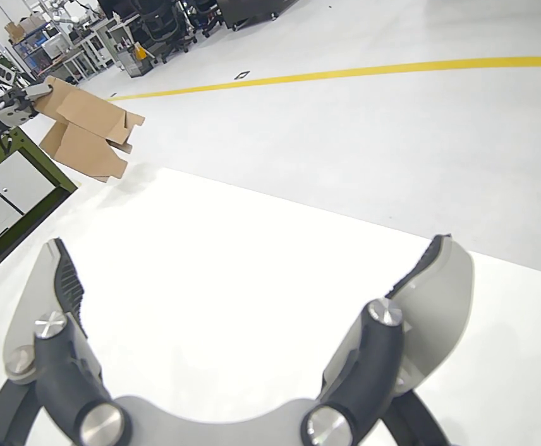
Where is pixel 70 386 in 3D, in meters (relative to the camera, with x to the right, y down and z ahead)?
(-0.043, 0.036, 0.059)

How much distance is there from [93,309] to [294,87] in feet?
6.700

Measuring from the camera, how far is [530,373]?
0.221 m

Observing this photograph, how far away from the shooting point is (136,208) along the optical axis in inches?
22.12

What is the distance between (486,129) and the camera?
48.39 inches

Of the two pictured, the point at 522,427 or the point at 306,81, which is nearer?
the point at 522,427

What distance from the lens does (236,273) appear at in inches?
14.79

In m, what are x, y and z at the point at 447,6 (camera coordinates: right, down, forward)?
(1.216, -1.484, 2.063)

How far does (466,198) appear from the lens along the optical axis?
1.069 meters

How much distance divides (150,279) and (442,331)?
413 millimetres

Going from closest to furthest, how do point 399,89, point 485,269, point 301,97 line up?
point 485,269 → point 399,89 → point 301,97

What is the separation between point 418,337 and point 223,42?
4.141 m

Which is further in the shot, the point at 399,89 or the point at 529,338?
the point at 399,89

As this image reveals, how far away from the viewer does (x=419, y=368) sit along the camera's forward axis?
81 millimetres

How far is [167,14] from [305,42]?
6.620 ft

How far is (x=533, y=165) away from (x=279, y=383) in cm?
122.0

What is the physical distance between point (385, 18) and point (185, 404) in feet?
9.222

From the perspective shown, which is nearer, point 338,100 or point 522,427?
point 522,427

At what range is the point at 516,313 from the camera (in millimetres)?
248

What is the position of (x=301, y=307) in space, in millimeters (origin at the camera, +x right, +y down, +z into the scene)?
(31, 86, 318)

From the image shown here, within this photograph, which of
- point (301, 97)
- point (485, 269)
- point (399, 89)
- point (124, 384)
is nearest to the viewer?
point (485, 269)

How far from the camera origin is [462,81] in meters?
1.481

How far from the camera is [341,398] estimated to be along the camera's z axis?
0.214 ft
